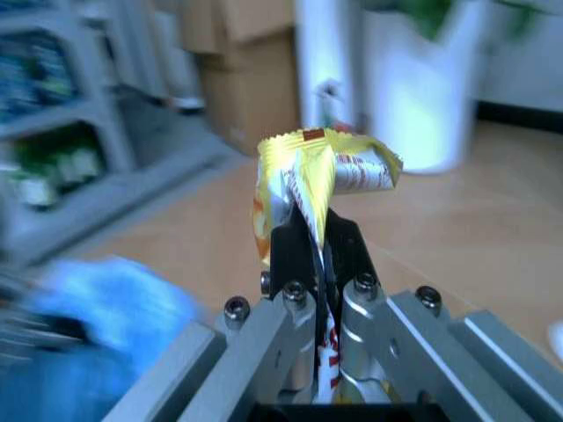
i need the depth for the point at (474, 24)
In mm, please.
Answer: The point at (474, 24) sits about 840 mm away.
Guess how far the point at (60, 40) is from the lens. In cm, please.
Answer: Depth: 93.2 cm.
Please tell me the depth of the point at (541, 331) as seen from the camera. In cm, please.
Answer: The camera is 56.6 cm from the point at (541, 331).
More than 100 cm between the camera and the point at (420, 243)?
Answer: no
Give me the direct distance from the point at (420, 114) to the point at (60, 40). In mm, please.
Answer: Best guess: 1219 mm.
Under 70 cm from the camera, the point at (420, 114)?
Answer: no
